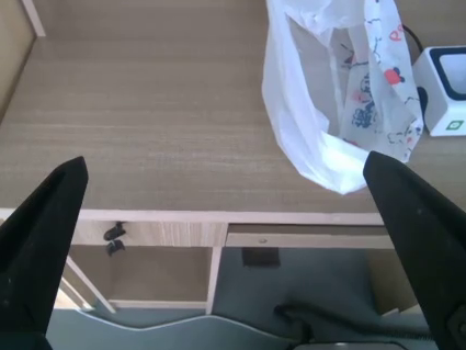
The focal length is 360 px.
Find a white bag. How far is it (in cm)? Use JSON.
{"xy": [338, 87], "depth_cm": 52.7}
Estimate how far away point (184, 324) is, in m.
1.024
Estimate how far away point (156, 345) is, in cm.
99.9
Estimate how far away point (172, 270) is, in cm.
98.8
